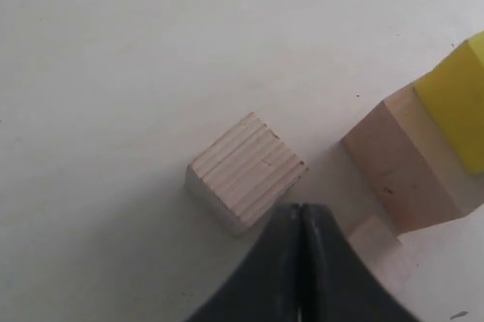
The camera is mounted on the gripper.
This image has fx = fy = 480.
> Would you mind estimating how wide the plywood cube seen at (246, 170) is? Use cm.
My estimate is 5.7 cm.
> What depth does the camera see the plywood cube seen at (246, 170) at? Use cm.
It's 26.8 cm away.
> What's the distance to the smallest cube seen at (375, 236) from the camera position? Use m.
About 0.286 m from the camera.
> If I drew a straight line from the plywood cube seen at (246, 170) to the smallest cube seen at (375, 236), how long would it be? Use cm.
The distance is about 8.7 cm.
